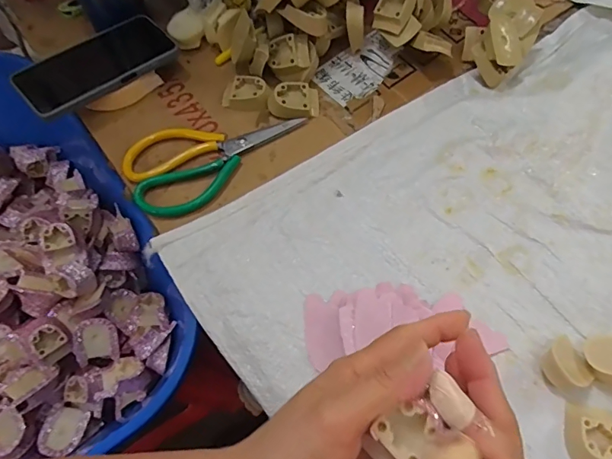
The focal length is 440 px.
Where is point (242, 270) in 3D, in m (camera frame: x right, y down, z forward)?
(-0.058, 0.039, 0.426)

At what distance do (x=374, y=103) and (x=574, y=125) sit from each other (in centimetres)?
22.5

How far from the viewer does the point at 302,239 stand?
438 millimetres

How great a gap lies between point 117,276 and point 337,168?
30.7 centimetres

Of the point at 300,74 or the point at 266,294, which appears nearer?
the point at 266,294

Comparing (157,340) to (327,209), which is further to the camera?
(157,340)

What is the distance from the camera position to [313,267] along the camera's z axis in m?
0.426

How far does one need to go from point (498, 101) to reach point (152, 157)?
0.386 meters

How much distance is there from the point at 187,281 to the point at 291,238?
0.103 metres

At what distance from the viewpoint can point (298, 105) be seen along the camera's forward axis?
1.633 feet

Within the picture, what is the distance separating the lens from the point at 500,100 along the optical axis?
476mm

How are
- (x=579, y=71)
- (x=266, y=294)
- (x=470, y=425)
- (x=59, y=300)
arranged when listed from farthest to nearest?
(x=59, y=300) → (x=579, y=71) → (x=266, y=294) → (x=470, y=425)

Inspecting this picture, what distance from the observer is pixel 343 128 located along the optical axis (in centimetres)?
49.4

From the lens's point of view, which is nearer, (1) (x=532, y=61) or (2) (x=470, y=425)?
(2) (x=470, y=425)

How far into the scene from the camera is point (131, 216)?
1.788 feet

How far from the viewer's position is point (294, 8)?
1.561 ft

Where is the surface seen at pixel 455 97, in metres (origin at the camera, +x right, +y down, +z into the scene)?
(0.176, -0.156, 0.494)

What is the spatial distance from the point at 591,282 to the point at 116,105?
533 millimetres

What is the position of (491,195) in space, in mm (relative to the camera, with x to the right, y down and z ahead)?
(195, -36, 439)

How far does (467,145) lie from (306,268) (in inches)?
8.77

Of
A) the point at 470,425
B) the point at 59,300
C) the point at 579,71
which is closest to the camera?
the point at 470,425

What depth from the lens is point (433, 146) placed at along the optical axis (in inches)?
18.43

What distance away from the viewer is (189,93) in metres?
0.537
